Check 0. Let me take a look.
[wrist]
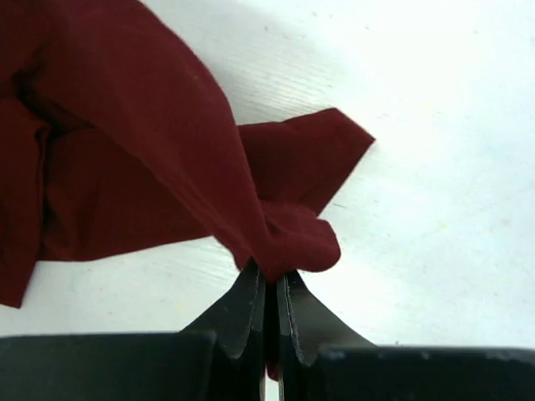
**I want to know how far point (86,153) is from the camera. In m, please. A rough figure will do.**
0.32 metres.

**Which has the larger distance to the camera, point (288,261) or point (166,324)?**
Point (166,324).

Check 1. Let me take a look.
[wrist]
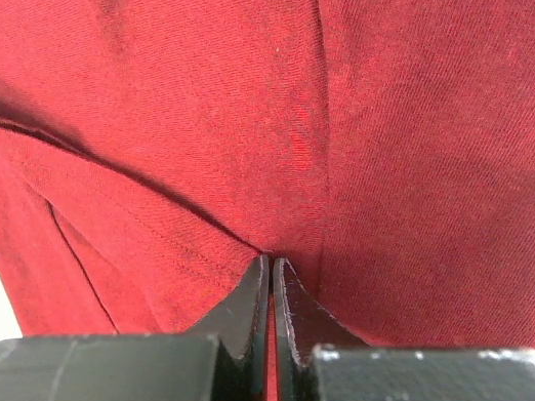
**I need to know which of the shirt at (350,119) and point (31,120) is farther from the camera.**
Point (31,120).

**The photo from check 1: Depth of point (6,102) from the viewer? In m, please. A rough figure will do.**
0.17 metres.

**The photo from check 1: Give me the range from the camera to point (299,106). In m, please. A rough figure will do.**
0.12 metres.

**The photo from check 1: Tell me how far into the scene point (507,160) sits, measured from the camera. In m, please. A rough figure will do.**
0.10 metres.

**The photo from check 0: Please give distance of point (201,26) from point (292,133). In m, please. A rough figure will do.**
0.11 metres.

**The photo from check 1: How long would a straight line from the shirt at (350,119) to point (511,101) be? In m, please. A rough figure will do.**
0.04 metres.

